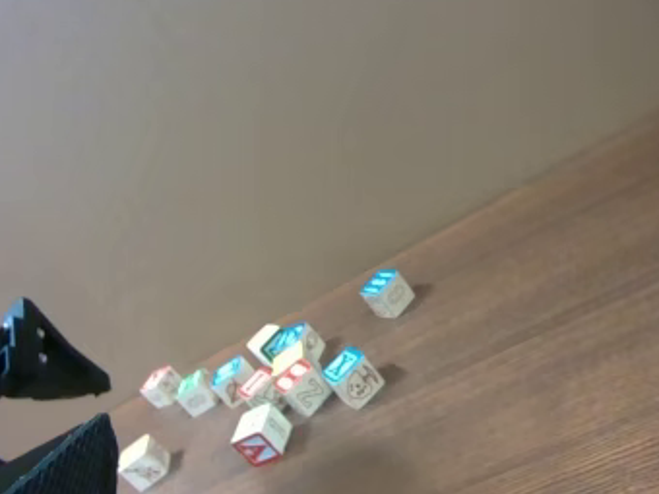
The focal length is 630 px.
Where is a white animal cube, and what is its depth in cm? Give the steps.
Pixel: (351, 372)
Edges: (335, 360), (371, 396)
Span in pixels = √((371 - 335)² + (396 - 360)²) = 51 px
True span ≈ 3.7 cm
Depth = focal length × true span / span in pixels = 630 × 3.7 / 51 = 45.7 cm
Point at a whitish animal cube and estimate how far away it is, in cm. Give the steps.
Pixel: (260, 436)
Edges: (242, 455), (282, 415)
Span in pixels = √((282 - 242)² + (455 - 415)²) = 57 px
True span ≈ 4.0 cm
Depth = focal length × true span / span in pixels = 630 × 4.0 / 57 = 44.2 cm
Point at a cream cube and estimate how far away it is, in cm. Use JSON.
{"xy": [161, 384], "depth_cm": 66.6}
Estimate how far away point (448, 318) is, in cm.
49.8
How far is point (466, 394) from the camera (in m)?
0.41
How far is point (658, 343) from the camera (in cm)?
35.1
